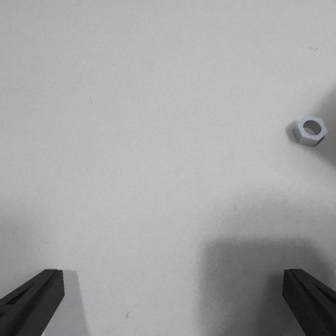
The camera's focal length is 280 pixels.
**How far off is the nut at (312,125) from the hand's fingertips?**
approx. 3.9 inches

